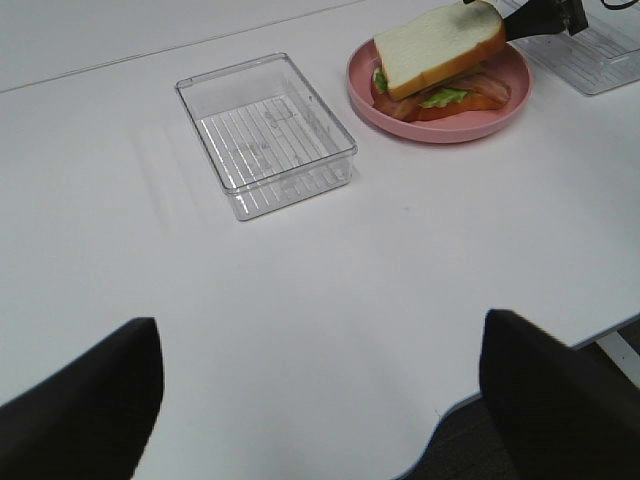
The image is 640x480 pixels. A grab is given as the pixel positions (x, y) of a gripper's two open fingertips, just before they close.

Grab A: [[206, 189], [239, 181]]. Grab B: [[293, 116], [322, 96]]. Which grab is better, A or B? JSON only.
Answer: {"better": "B", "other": "off_balance"}

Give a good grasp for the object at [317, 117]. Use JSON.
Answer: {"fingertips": [[189, 180], [231, 154]]}

